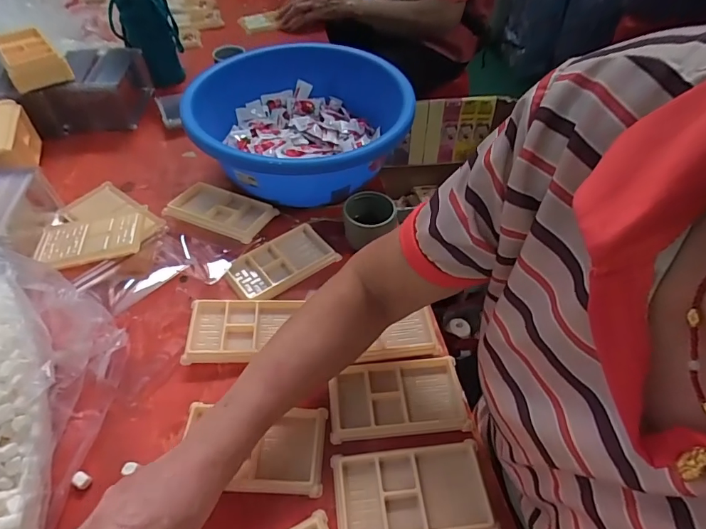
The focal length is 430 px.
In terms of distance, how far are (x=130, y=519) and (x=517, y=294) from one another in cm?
30.3

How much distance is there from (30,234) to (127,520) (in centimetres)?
44.5

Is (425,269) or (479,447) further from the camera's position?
(479,447)

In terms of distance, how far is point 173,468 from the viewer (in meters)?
0.322

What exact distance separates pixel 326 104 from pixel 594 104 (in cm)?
56.8

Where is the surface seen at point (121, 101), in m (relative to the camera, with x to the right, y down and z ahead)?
(-0.395, -0.279, 0.740)

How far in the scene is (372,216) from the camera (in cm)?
58.7

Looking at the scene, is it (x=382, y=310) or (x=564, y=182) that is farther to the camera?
(x=382, y=310)

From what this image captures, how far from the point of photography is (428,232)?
338 millimetres

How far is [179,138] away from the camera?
730 millimetres

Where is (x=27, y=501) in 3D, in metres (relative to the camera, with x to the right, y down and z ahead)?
(-0.263, 0.192, 0.351)

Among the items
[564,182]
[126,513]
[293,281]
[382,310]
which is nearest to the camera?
[564,182]

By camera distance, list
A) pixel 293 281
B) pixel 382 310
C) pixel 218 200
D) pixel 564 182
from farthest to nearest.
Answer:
pixel 218 200, pixel 293 281, pixel 382 310, pixel 564 182

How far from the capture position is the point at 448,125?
3.530 feet

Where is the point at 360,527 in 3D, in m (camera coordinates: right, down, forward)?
(0.006, 0.228, 0.375)

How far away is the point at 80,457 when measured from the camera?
0.405 metres

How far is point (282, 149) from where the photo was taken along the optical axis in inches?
26.90

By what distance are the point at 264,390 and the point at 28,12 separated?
978mm

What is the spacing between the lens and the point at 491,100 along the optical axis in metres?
1.046

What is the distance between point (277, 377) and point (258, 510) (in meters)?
0.128

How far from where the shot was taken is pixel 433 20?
3.351 feet

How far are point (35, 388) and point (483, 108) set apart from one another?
102.4 cm
